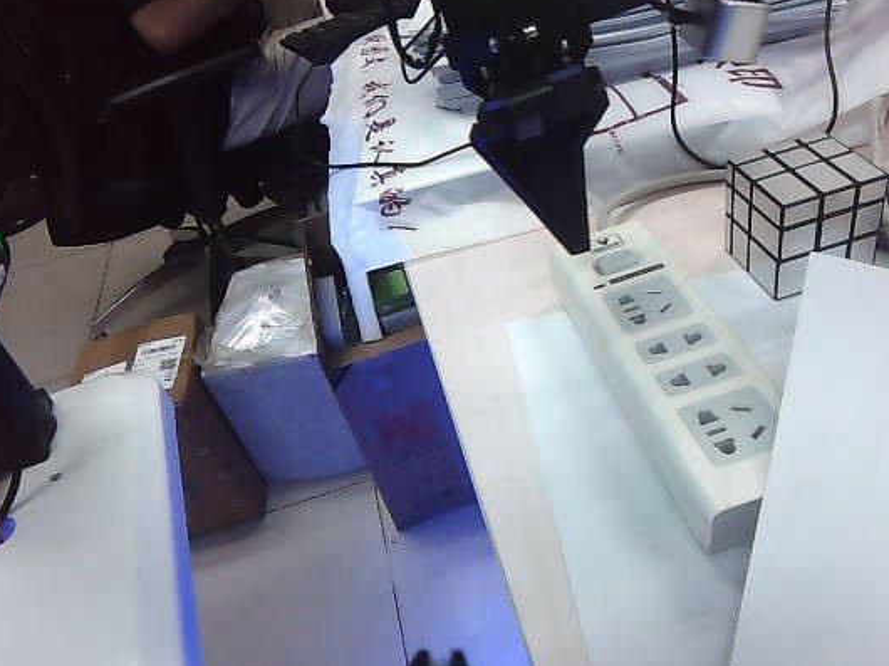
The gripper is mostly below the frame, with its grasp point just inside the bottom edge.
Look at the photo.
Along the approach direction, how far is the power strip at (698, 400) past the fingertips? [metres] about 0.201 m
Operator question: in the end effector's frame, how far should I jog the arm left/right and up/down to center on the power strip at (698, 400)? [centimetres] right: 8.3 cm, then down: 9.6 cm
